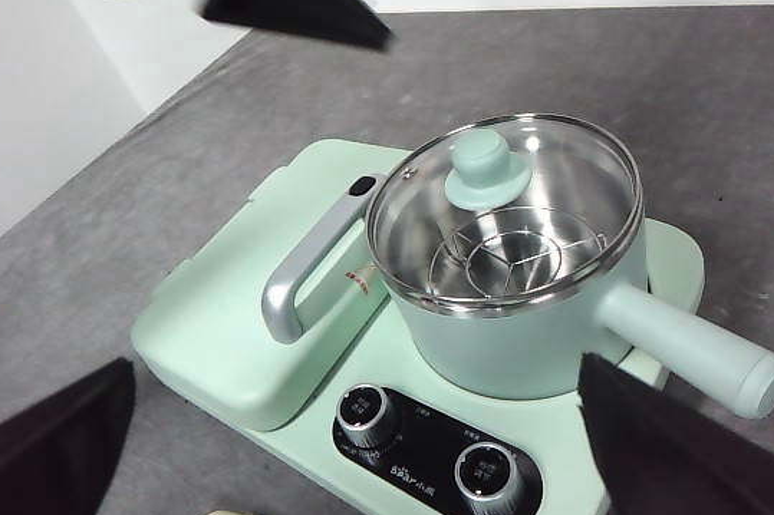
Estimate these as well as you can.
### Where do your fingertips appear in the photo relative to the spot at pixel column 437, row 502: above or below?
Above

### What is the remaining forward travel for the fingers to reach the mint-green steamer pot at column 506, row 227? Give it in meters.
0.265 meters

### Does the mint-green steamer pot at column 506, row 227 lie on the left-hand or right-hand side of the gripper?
Right

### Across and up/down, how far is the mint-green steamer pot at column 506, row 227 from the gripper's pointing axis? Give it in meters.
0.092 meters right, then 0.075 meters down

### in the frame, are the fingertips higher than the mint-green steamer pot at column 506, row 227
No

